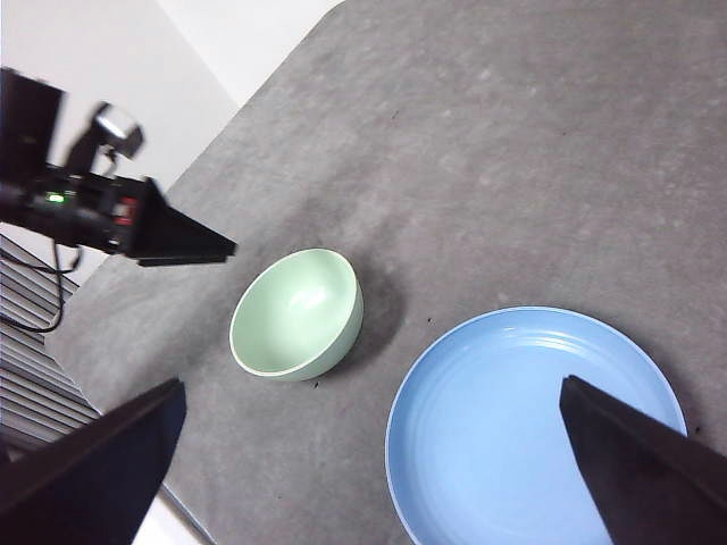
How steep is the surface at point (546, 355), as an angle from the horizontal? 5°.
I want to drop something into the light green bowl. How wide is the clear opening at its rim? 0.13 metres.
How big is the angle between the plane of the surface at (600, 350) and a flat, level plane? 35°.
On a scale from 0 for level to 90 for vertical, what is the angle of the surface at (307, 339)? 2°.
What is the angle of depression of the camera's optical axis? 45°.
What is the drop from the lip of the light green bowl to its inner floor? 0.05 metres.
